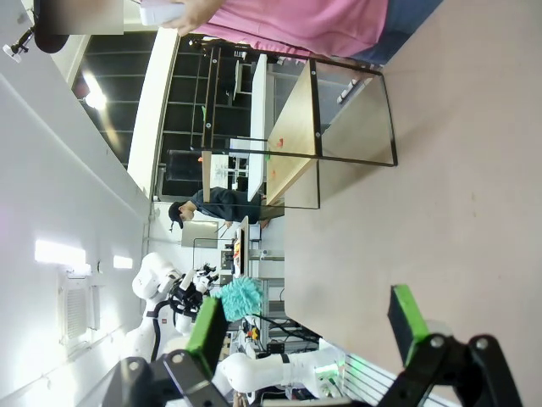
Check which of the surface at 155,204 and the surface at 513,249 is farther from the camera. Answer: the surface at 155,204
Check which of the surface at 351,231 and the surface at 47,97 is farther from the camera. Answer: the surface at 47,97
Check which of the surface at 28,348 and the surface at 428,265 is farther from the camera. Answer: the surface at 28,348
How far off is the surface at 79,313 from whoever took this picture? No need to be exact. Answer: around 2.7m
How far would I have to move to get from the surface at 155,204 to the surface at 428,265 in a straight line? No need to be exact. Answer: around 5.5m
